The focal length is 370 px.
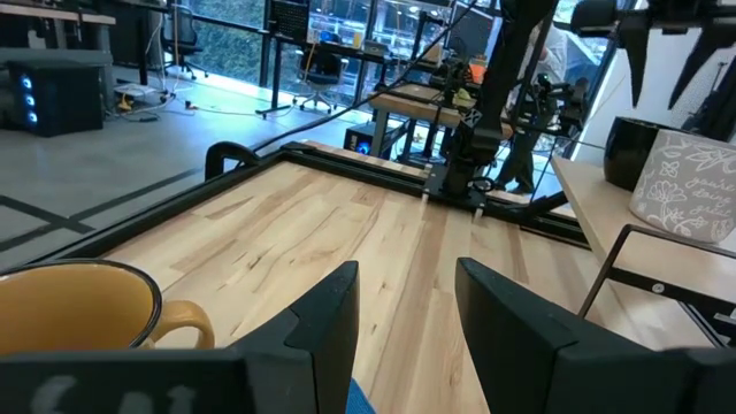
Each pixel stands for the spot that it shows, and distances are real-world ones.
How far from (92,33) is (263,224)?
3672mm

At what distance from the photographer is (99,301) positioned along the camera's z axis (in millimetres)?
258

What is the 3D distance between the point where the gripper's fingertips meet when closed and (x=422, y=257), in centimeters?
44.4

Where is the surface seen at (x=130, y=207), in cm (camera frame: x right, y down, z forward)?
(-137.7, -1.9, 211.1)

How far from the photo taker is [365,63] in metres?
4.37

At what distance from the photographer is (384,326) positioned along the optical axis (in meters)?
0.40

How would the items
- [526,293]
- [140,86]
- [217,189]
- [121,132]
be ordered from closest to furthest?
1. [526,293]
2. [217,189]
3. [121,132]
4. [140,86]

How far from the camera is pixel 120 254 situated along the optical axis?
0.42 m

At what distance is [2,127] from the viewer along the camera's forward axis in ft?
9.08

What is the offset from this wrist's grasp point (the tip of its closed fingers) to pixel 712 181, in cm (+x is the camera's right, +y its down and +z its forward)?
(25.4, -4.2, 17.6)

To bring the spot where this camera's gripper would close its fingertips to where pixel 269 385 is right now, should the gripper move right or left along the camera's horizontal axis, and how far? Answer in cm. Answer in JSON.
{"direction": "left", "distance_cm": 2.1}

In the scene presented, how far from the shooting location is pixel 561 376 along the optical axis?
57mm

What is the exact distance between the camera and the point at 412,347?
0.38 metres

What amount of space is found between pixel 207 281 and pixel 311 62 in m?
4.60

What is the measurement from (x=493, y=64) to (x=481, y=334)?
0.63 metres

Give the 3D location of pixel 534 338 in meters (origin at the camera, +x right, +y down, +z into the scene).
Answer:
(0.028, 0.022, 0.064)

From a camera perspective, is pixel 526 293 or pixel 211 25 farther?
pixel 211 25

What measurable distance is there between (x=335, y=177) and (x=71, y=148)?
2.81 m

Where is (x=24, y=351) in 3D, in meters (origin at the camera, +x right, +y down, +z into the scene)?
(-0.227, 0.092, 0.242)

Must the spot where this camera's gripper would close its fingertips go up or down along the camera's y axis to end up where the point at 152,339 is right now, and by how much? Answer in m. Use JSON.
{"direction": "down", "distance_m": 0.058}

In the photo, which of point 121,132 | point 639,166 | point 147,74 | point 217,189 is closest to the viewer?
point 639,166

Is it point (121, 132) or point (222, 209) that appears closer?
point (222, 209)

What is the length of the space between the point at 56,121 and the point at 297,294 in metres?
3.35

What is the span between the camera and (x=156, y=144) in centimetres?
304.2

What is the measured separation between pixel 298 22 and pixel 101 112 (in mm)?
2162

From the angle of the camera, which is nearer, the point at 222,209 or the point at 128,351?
the point at 128,351

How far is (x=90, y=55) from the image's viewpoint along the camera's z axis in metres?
2.99
